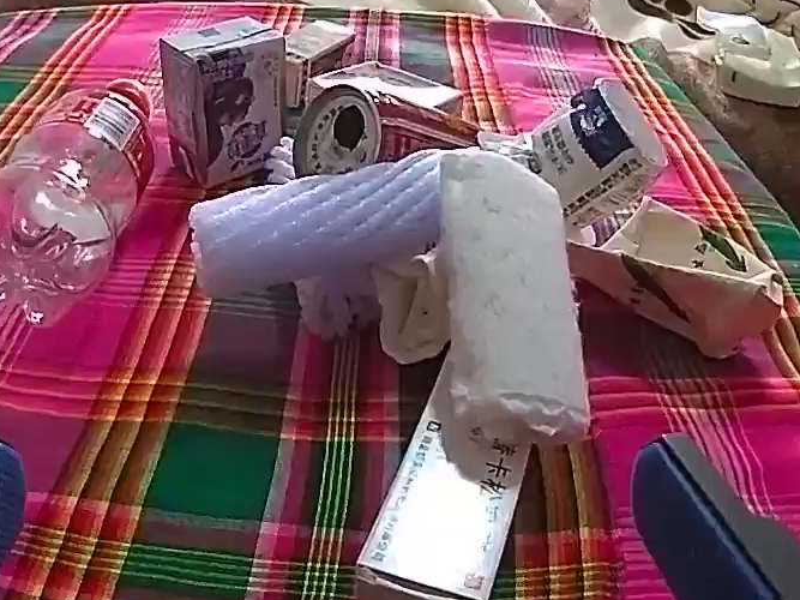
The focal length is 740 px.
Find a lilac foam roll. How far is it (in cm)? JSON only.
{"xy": [311, 226], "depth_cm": 24.0}
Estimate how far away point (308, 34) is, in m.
0.462
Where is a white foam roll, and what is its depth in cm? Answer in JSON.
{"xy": [516, 297], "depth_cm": 21.7}
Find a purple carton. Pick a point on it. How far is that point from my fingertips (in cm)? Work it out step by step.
Where the fingertips would meet: pixel (331, 422), depth ≈ 13.1 cm
Purple carton: pixel (220, 99), depth ≈ 34.0 cm
Forward = object depth - fingertip depth = 34.0 - 13.1 = 20.9 cm
Right of the fingertips ≈ -5.3 cm
Down from the fingertips ≈ -9.6 cm
Straight-line distance = √(forward² + right² + down²) = √(20.9² + (-5.3)² + (-9.6)²) = 23.6 cm
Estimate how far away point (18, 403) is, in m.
0.243
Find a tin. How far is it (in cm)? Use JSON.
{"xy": [341, 131], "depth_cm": 28.4}
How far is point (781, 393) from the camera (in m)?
0.250
